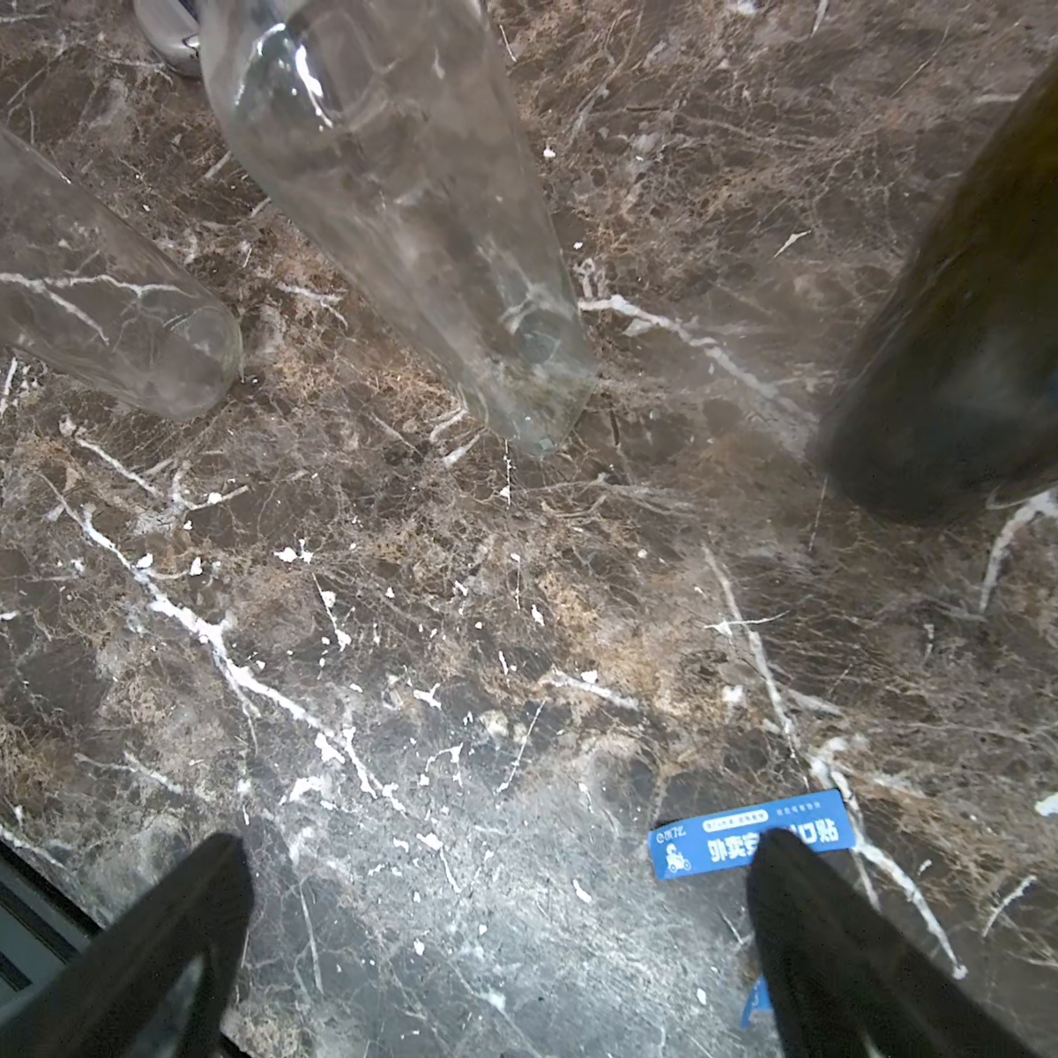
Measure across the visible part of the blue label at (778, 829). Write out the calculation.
Actual span ≈ 7.9 cm
Opposite edges: (651, 852), (848, 817)
Span in pixels = √((848 - 651)² + (852 - 817)²) = 200 px
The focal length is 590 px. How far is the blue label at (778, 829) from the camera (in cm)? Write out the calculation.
Distance = focal length × actual span / span in pixels = 590 × 7.9 / 200 = 23.3 cm
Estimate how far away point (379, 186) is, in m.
0.126
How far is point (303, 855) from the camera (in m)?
0.300
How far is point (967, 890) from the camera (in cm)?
22.0
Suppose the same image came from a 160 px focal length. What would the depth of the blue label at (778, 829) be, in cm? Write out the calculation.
Distance = focal length × actual span / span in pixels = 160 × 7.9 / 200 = 6.3 cm
